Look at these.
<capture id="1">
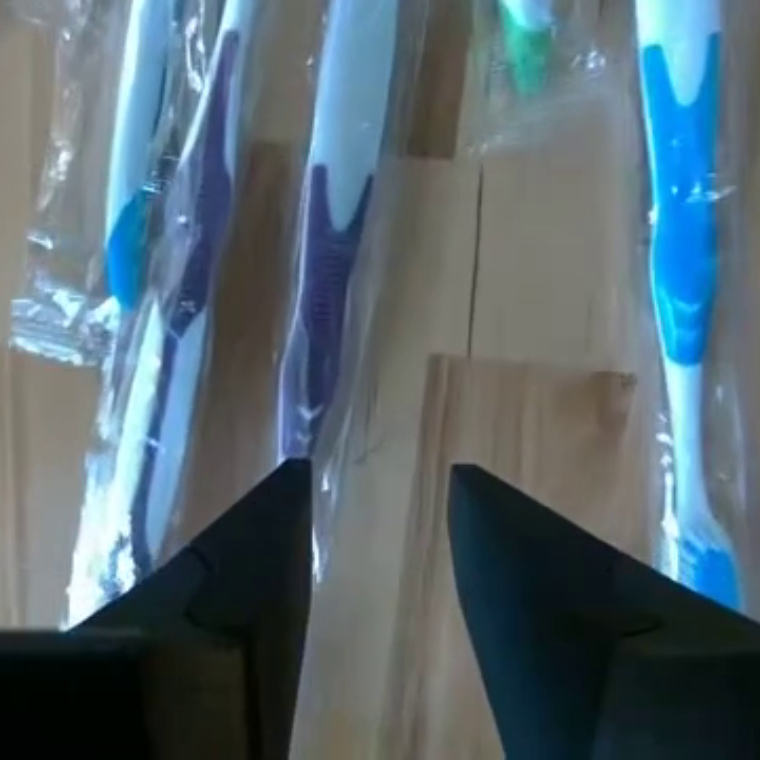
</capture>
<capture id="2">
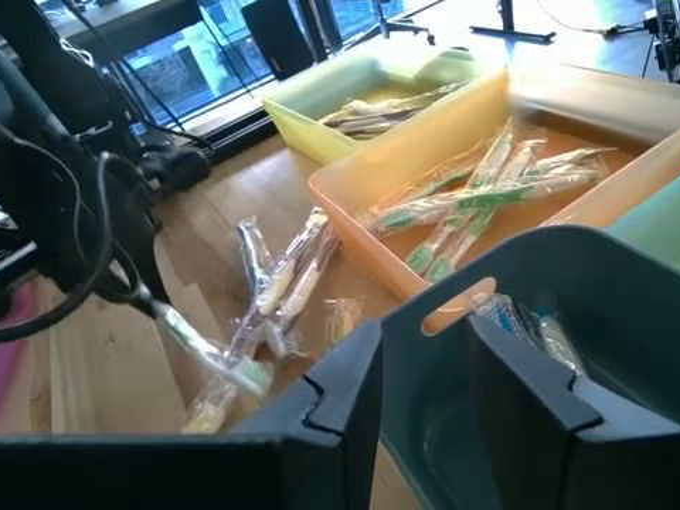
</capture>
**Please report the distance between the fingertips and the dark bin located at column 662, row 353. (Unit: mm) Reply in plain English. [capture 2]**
163 mm, roughly.

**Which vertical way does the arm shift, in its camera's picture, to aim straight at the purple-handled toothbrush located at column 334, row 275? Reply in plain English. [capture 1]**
The answer is up.

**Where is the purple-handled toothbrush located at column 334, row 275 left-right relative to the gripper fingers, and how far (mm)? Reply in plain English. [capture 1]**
For the purple-handled toothbrush located at column 334, row 275: 7 mm to the left.

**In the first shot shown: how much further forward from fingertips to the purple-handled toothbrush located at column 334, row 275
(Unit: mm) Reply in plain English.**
The purple-handled toothbrush located at column 334, row 275: 39 mm.

